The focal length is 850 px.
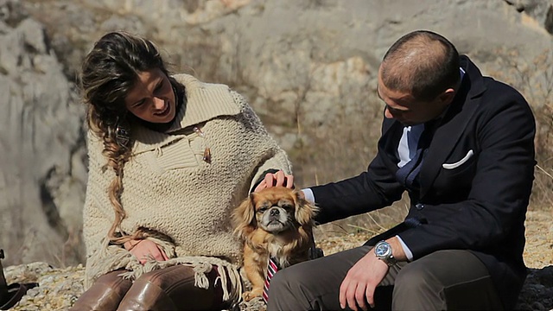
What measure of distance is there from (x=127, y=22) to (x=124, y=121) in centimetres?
1033

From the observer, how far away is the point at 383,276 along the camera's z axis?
3.25 metres

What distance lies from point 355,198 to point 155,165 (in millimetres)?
1027

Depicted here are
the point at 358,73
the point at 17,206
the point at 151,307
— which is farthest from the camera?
the point at 358,73

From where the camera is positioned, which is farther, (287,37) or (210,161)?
(287,37)

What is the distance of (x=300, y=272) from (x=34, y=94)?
8455 mm

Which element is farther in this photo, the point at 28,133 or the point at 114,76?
the point at 28,133

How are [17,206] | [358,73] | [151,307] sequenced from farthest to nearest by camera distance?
[358,73], [17,206], [151,307]

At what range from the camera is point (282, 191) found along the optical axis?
4.12 metres

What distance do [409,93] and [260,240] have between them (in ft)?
4.25

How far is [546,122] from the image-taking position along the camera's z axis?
24.5ft

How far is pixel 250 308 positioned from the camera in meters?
4.35

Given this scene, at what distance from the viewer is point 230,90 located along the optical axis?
441 cm

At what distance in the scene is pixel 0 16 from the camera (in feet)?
39.1

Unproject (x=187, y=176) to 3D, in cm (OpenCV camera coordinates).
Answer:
(-44, 10, 421)

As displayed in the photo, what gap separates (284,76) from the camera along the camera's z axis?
43.9 feet

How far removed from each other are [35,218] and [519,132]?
8.64 meters

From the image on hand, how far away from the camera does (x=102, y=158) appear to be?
14.2ft

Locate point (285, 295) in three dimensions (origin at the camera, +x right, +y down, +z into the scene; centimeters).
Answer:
(4, 57, 347)

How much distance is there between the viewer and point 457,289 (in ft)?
10.4

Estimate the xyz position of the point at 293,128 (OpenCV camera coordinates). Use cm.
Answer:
(25, -40, 1256)

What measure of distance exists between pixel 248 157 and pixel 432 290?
148 centimetres

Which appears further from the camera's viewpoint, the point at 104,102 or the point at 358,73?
the point at 358,73
